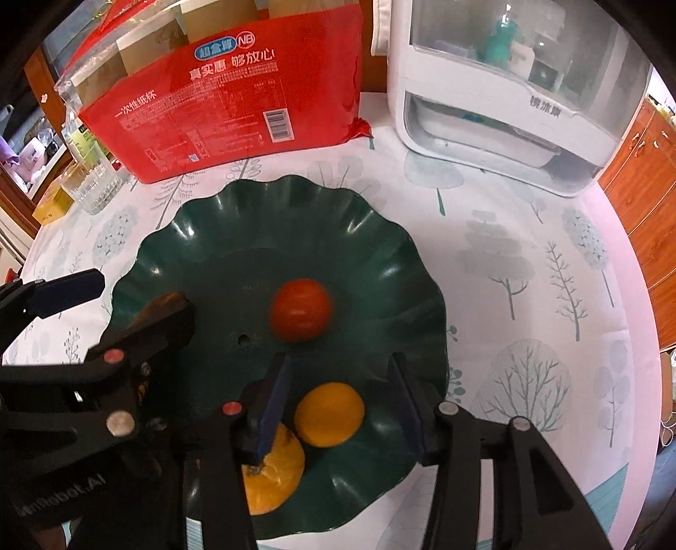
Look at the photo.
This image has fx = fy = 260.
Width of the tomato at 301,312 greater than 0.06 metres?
No

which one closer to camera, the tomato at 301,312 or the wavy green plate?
It's the tomato.

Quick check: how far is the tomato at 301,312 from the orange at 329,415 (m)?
The distance is about 0.053 metres.

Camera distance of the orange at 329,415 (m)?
0.111 metres, roughly.

